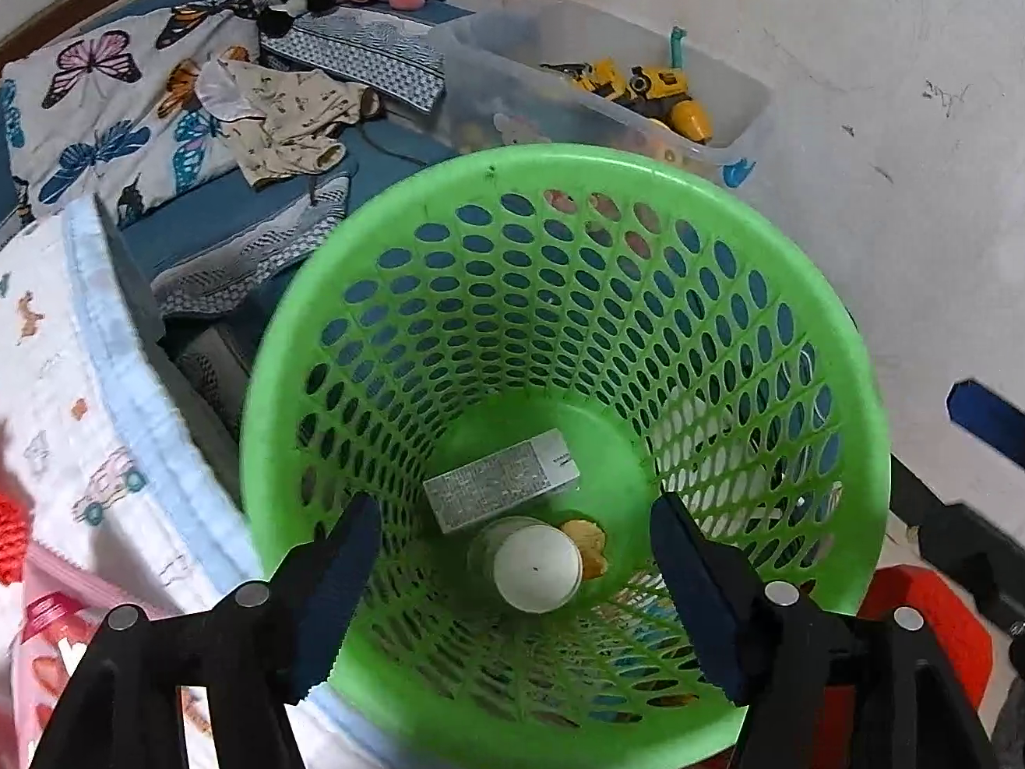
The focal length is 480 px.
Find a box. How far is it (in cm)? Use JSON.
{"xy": [502, 481], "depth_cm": 33.2}
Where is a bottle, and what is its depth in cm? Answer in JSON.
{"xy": [537, 566], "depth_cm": 26.0}
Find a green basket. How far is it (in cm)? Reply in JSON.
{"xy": [810, 315], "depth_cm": 19.7}
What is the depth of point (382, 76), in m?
0.707
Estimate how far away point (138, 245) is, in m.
0.616
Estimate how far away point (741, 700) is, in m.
0.058
